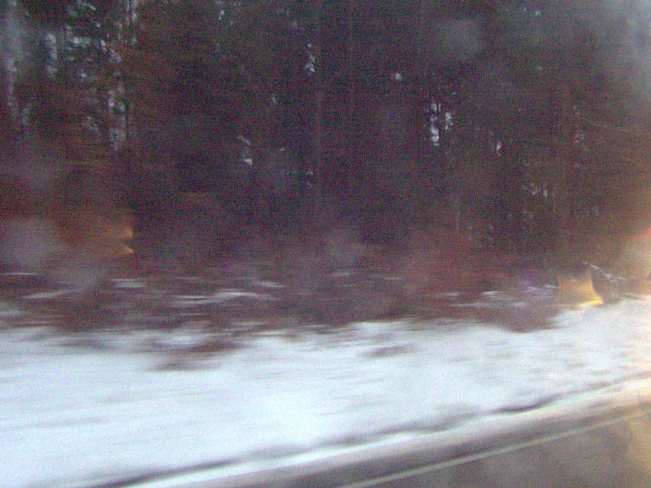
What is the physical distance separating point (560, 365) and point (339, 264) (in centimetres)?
671

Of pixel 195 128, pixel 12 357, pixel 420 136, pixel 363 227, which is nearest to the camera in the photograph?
pixel 12 357

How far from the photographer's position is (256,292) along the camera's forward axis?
40.7 ft

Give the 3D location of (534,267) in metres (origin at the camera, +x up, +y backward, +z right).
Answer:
(-0.83, -21.97, 7.75)

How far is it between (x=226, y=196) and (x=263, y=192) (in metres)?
6.01

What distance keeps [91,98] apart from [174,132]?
7.71 m

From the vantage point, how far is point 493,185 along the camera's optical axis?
71.8ft

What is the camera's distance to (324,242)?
15.2 meters

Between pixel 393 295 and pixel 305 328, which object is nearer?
pixel 305 328

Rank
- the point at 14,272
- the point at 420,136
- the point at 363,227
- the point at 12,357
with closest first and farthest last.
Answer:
the point at 12,357
the point at 14,272
the point at 363,227
the point at 420,136

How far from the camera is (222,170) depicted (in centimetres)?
2121

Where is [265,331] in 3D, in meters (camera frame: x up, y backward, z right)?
(-1.56, -11.32, -1.10)

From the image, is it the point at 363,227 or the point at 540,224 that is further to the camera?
the point at 363,227

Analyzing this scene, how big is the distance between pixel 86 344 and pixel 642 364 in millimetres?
8787

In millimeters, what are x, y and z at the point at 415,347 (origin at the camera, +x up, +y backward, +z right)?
(-1550, -9374, 1415)

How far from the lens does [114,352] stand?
8603mm

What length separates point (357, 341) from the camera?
1024 centimetres

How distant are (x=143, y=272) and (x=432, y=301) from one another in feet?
19.8

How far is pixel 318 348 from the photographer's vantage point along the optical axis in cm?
1040

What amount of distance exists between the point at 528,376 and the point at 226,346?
4314 mm

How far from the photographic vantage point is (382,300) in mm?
12467

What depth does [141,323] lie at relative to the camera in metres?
11.0

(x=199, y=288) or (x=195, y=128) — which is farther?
(x=195, y=128)
